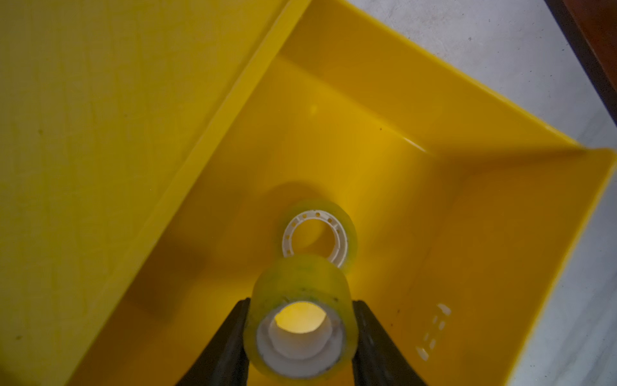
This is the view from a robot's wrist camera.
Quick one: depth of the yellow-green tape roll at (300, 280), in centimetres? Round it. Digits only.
8
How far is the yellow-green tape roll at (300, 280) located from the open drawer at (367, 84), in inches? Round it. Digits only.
4
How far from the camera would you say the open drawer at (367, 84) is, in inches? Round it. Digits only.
5
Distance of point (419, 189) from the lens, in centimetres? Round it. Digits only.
14
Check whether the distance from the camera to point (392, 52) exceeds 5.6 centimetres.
Yes
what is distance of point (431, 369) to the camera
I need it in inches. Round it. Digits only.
4
